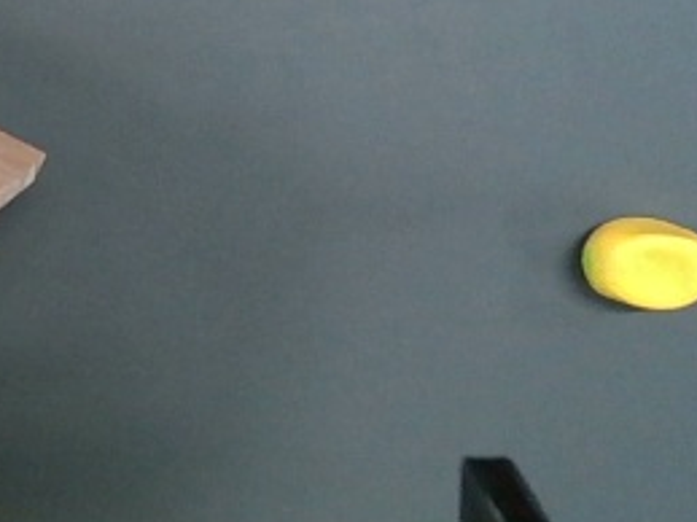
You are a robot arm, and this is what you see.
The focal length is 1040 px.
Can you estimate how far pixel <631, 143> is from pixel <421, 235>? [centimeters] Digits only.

14.7

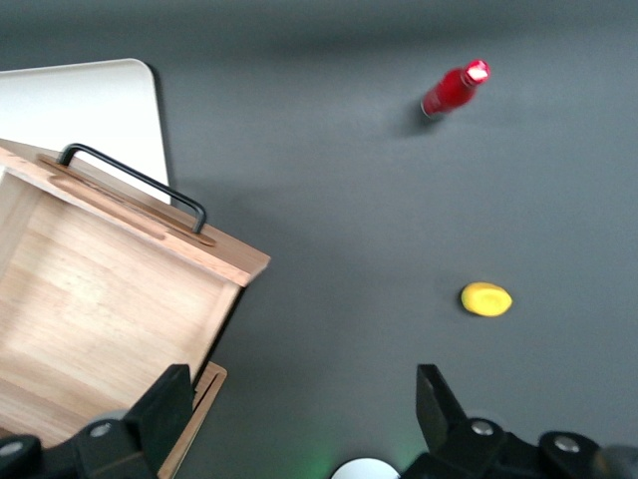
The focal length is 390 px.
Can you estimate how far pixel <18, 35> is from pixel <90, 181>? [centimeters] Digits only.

45.5

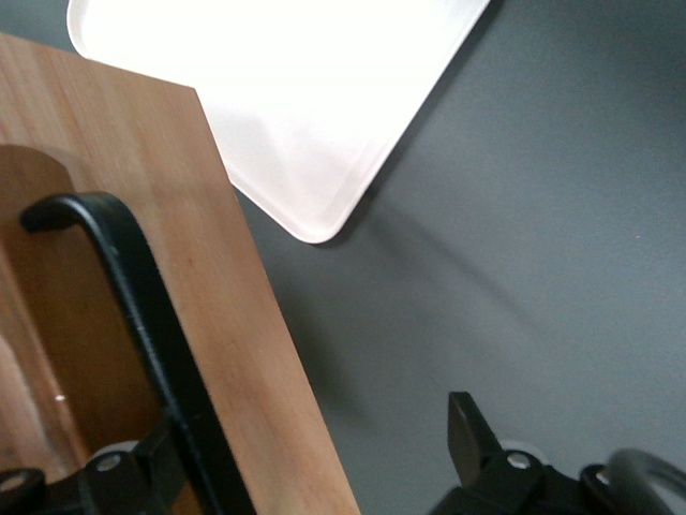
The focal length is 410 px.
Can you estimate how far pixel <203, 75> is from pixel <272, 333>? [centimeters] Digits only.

30.2

